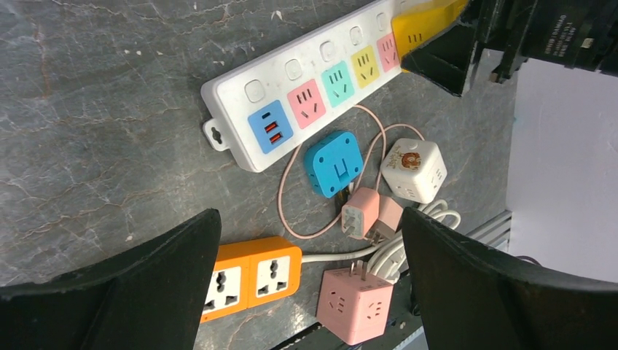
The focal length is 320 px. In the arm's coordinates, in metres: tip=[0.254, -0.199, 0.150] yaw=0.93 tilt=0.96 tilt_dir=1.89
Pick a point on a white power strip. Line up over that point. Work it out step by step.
White power strip: at (275, 98)
Where the gripper would land: (202, 179)
Offset right in the picture ≈ 0.052 m
Offset up in the picture ≈ 0.064 m
Picture right, in the arm's axes = (cos(yaw), sin(yaw)) = (cos(0.93), sin(0.93)) = (0.598, 0.802)
Picture up, in the arm's axes = (-sin(yaw), cos(yaw)) = (-0.802, 0.598)
Move = offset right * picture right + offset up * picture up = 0.052 * (0.598, 0.802) + 0.064 * (-0.802, 0.598) = (-0.020, 0.080) m
Goal = tip + move = (0.254, -0.199) + (-0.020, 0.080) = (0.234, -0.119) m
Length of the move = sqrt((-0.020)^2 + 0.080^2) = 0.082 m
Lined up already (within 0.02 m)? 0.082 >= 0.02, so no
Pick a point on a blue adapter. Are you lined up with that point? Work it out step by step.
Blue adapter: at (333, 158)
Where the gripper would land: (202, 179)
Offset right in the picture ≈ 0.131 m
Offset up in the picture ≈ 0.009 m
Picture right, in the arm's axes = (cos(yaw), sin(yaw)) = (cos(0.93), sin(0.93)) = (0.598, 0.802)
Picture up, in the arm's axes = (-sin(yaw), cos(yaw)) = (-0.802, 0.598)
Move = offset right * picture right + offset up * picture up = 0.131 * (0.598, 0.802) + 0.009 * (-0.802, 0.598) = (0.071, 0.110) m
Goal = tip + move = (0.254, -0.199) + (0.071, 0.110) = (0.325, -0.089) m
Length of the move = sqrt(0.071^2 + 0.110^2) = 0.131 m
Lined up (within 0.02 m)? 0.131 >= 0.02, so no
